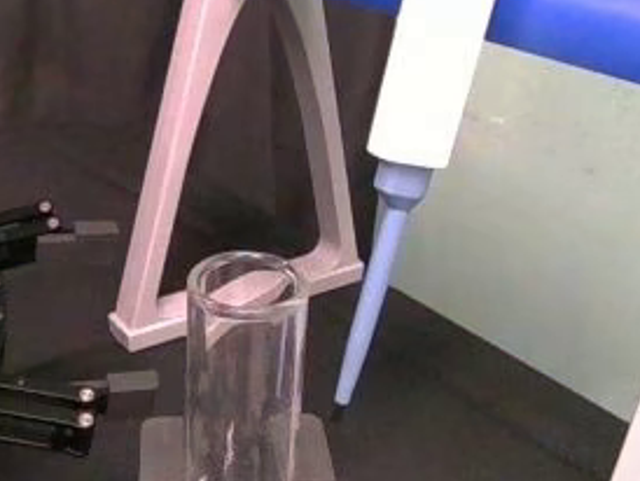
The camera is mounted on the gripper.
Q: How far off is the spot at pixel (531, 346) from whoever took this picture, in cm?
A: 92.6 cm.
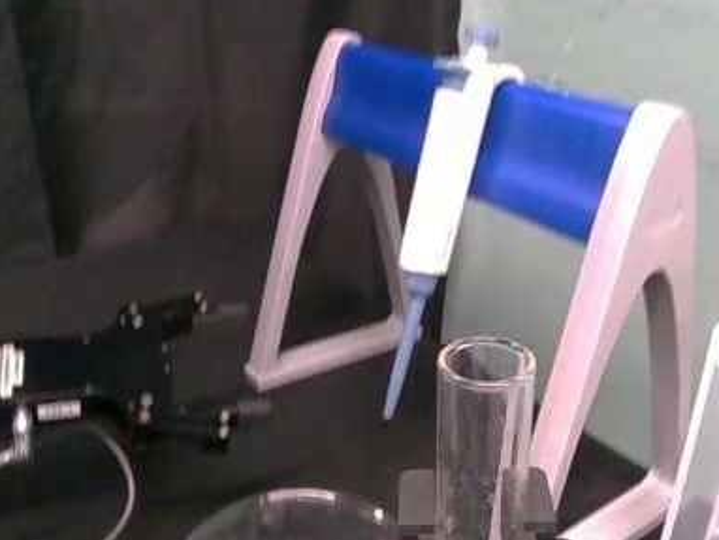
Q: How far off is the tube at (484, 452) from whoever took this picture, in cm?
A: 13.4 cm.
